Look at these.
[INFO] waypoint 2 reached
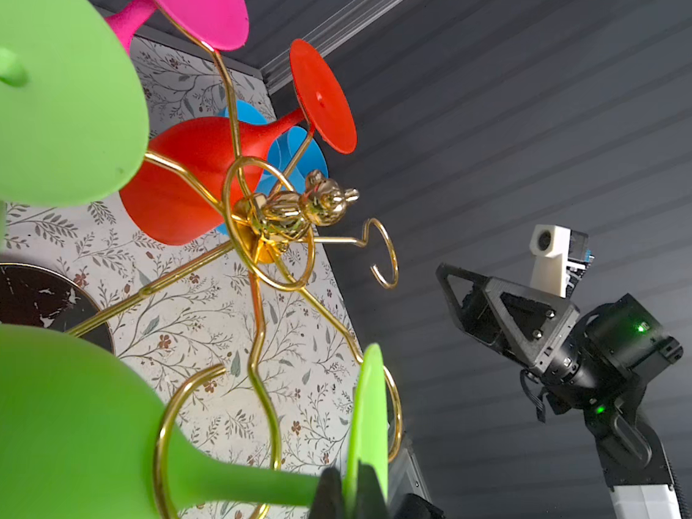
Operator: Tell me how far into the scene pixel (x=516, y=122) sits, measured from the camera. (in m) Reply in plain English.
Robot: Estimated at 0.706 metres.
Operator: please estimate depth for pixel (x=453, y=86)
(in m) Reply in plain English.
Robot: Approximately 0.743 metres.
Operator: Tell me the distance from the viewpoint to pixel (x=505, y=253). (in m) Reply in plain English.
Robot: Close to 0.745 metres.
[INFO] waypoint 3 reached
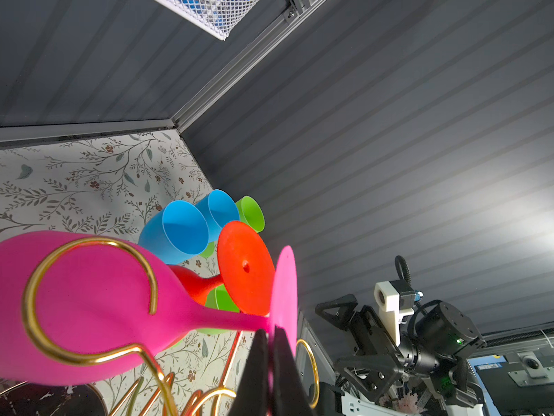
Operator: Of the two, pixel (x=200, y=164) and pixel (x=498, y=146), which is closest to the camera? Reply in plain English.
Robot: Closer: pixel (x=498, y=146)
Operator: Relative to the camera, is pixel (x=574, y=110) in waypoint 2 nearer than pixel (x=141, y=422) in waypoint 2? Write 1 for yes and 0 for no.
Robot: 0
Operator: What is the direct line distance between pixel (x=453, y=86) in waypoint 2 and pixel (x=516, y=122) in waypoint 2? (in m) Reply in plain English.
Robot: Around 0.128 metres.
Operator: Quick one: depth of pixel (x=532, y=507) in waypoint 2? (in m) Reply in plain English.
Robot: Somewhere near 0.792 metres.
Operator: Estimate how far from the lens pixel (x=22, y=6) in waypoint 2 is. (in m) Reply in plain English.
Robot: 0.115 metres or so.
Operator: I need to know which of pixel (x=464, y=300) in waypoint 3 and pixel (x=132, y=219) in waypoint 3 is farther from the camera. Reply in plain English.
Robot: Pixel (x=464, y=300) in waypoint 3 is the more distant one.
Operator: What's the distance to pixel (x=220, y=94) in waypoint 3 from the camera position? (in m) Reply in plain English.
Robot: Maybe 0.677 metres.
